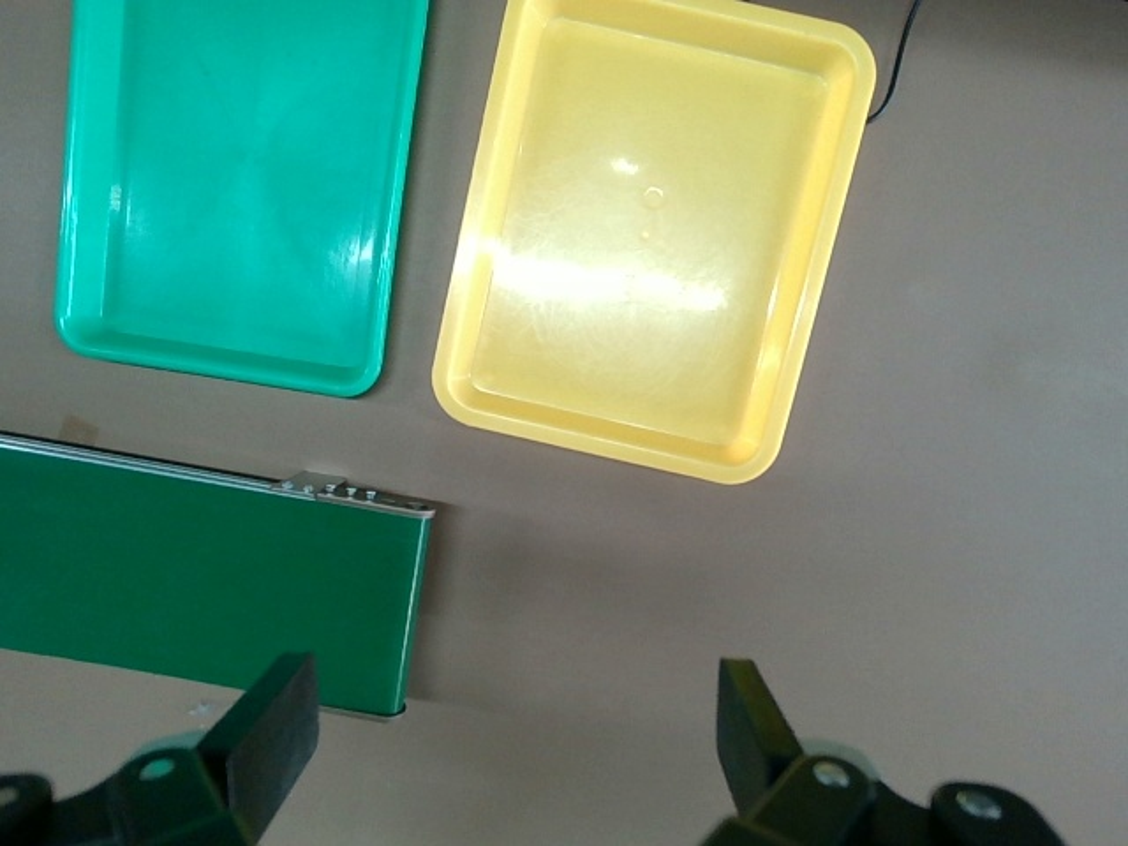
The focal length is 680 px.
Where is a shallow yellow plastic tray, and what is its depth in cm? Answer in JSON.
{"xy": [667, 150], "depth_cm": 51.0}
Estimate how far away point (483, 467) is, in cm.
54.2
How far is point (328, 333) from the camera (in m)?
0.532
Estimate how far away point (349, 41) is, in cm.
50.7
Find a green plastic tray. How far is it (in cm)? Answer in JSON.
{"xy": [240, 127], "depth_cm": 51.6}
